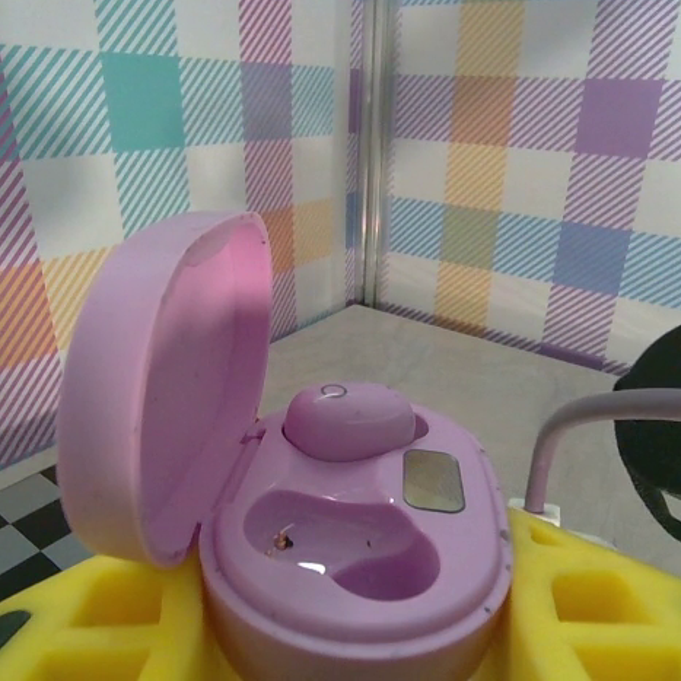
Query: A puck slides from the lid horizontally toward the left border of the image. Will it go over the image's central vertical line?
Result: no
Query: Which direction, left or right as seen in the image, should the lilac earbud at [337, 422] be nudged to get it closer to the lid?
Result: left
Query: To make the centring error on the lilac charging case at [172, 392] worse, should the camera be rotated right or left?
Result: right
